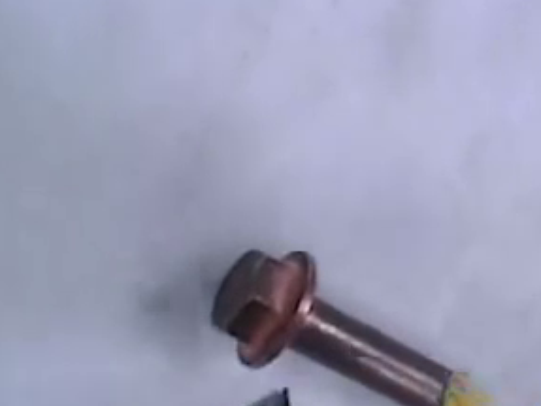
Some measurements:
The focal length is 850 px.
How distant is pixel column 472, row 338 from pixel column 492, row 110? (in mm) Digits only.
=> 44
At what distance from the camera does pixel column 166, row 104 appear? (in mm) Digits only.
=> 146
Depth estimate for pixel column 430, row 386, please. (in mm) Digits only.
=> 152
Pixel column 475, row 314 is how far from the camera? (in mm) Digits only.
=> 158
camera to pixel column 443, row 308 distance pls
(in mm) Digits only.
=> 156
